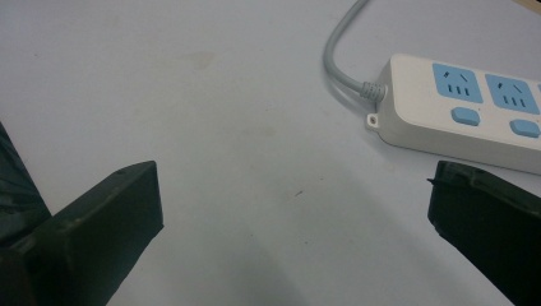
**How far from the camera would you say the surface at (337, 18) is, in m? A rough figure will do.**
Approximately 0.28 m.

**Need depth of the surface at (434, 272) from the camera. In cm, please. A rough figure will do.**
Approximately 16 cm.

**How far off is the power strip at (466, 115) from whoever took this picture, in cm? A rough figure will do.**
Approximately 19 cm.

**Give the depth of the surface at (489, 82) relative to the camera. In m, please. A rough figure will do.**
Approximately 0.21 m.

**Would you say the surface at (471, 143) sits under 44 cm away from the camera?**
Yes.

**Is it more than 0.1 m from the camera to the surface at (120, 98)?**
Yes.

